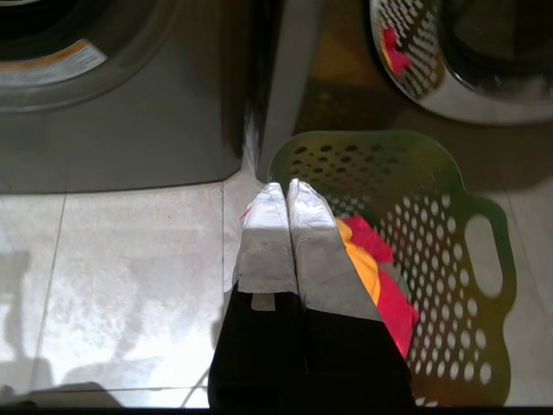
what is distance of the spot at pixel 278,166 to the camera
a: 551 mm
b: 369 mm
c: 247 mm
a: 551 mm
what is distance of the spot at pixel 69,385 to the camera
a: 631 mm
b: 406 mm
a: 631 mm
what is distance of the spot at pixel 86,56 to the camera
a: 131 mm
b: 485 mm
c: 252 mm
b: 485 mm
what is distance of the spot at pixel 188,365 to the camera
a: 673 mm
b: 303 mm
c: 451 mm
a: 673 mm
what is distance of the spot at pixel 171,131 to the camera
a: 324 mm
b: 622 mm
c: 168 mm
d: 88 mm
b: 622 mm
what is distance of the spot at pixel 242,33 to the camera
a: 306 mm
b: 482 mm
b: 482 mm
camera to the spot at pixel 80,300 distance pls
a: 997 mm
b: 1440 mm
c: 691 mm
c: 691 mm
